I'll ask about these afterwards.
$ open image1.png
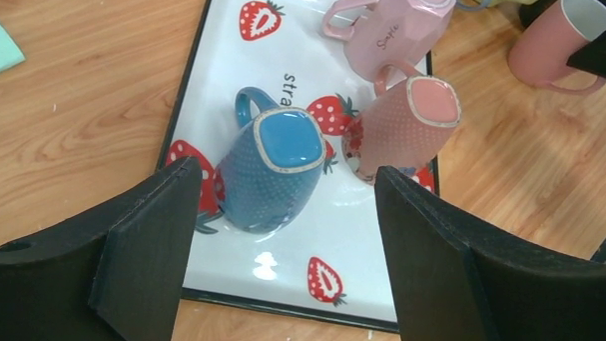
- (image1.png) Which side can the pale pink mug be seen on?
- Right
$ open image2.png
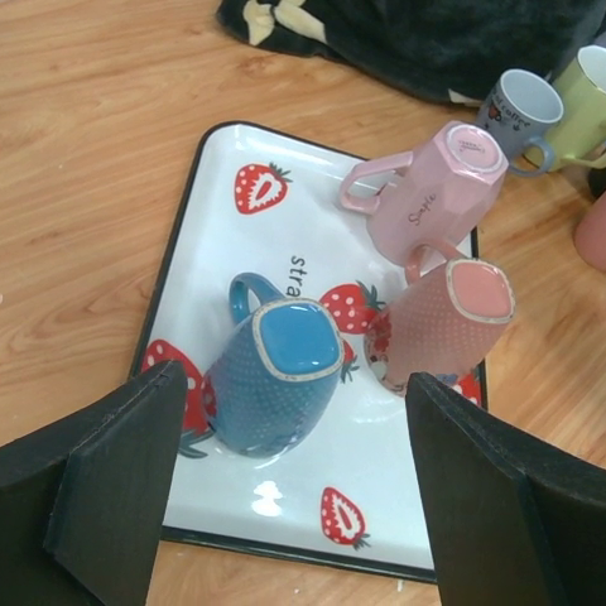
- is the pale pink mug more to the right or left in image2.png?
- Right
